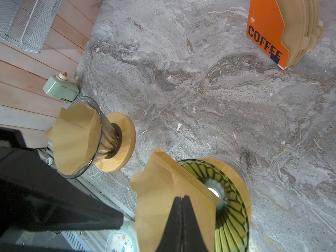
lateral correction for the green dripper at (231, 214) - Right
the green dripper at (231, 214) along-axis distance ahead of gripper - 2 cm
